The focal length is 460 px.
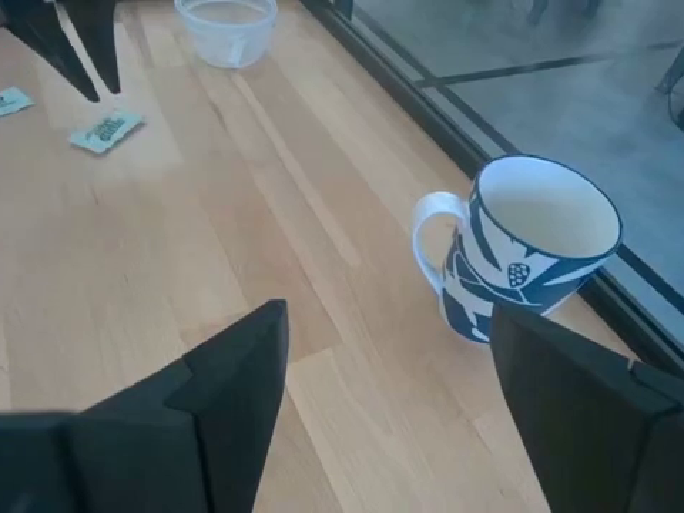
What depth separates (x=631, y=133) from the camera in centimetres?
246.4

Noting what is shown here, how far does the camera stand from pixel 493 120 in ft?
7.73

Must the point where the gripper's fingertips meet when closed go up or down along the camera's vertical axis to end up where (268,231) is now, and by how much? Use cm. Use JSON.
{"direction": "up", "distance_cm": 3.8}

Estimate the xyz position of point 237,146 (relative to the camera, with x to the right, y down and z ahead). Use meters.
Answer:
(-0.096, -0.102, 0.426)

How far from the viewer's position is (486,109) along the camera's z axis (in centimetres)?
243.1

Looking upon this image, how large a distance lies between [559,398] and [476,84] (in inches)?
110.79

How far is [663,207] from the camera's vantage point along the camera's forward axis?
2.04 meters

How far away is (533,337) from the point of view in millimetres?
85

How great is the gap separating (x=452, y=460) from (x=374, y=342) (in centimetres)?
8.7

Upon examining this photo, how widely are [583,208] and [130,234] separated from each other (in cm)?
31.0

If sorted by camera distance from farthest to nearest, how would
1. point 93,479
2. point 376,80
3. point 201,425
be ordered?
point 376,80 → point 201,425 → point 93,479

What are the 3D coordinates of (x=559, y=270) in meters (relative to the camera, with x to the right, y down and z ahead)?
(0.115, 0.007, 0.243)

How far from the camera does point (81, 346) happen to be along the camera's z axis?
27.7 cm

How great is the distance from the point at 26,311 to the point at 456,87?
2600mm

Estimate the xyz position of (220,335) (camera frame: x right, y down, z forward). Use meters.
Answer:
(-0.023, 0.015, 0.087)

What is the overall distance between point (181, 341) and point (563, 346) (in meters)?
0.26

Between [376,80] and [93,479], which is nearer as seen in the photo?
[93,479]

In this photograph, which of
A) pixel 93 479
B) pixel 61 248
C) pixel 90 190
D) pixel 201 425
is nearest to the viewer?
pixel 93 479

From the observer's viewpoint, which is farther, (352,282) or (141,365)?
(352,282)

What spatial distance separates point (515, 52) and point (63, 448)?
3.44 m

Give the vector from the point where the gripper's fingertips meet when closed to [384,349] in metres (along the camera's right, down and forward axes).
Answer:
(0.017, 0.044, 0.200)

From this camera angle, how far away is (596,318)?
358 mm

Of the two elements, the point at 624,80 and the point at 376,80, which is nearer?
the point at 376,80

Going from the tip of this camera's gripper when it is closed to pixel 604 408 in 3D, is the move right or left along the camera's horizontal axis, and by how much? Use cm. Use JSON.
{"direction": "right", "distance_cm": 2.7}

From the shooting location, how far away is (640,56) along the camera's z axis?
10.339 ft

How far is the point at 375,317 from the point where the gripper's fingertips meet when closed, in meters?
0.22

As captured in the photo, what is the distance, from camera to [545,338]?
84 mm
